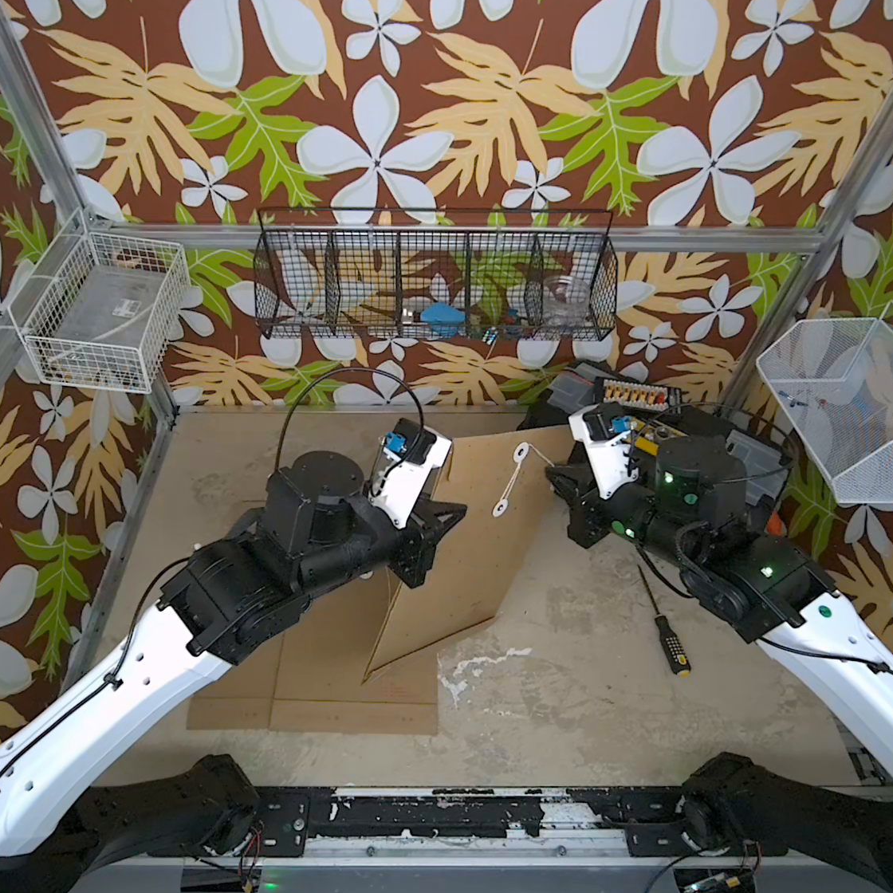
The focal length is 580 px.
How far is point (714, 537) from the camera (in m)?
0.500
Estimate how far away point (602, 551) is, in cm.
101.9
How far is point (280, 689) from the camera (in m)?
0.864
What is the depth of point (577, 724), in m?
0.840
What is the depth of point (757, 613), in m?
0.470
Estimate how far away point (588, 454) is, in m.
0.589
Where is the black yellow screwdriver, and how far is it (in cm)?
(675, 651), 88.2 cm
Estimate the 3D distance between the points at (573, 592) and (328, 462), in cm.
64.1
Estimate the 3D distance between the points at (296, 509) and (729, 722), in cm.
76.7
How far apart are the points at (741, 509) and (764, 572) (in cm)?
5.5
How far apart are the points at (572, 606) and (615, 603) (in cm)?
7.3
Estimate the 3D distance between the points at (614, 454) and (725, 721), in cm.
52.7
